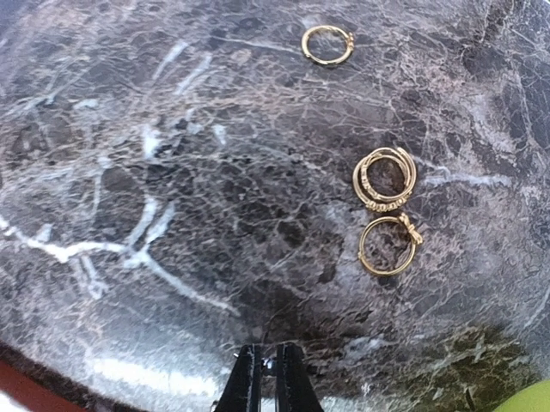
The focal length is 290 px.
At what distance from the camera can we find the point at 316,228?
0.351 ft

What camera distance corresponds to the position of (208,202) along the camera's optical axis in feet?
0.366

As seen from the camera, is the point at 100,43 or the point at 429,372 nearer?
the point at 429,372

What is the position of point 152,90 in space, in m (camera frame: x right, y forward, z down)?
(-0.051, 0.118, -0.052)

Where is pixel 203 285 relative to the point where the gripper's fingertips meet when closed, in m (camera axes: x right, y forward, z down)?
(-0.025, 0.016, -0.022)

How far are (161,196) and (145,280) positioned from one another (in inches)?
1.39

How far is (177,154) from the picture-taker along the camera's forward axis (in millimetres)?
114

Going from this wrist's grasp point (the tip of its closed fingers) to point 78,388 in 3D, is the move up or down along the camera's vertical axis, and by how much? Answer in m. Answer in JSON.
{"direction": "down", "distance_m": 0.043}

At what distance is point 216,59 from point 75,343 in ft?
0.492

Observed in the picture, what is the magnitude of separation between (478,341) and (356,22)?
152mm

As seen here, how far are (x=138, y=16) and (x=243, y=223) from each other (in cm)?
12.3

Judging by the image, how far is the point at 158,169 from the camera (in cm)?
11.5

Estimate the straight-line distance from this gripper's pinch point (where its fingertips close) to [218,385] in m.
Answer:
0.032

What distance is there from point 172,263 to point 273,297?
0.042 metres

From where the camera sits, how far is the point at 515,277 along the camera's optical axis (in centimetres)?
9.7

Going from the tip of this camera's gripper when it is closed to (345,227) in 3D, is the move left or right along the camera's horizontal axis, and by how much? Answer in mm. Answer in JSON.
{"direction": "right", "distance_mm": 28}

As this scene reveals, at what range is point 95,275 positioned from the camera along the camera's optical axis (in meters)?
0.114

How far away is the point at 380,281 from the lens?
0.103 meters

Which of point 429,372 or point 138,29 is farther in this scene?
point 138,29

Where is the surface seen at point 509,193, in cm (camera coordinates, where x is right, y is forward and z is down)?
(10.7, 10.0, -0.6)

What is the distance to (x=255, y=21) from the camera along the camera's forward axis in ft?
0.382

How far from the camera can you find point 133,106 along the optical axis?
0.118 m

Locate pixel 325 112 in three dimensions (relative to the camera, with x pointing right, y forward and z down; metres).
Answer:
(0.023, 0.110, -0.037)

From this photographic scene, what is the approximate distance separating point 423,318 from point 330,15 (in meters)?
0.137
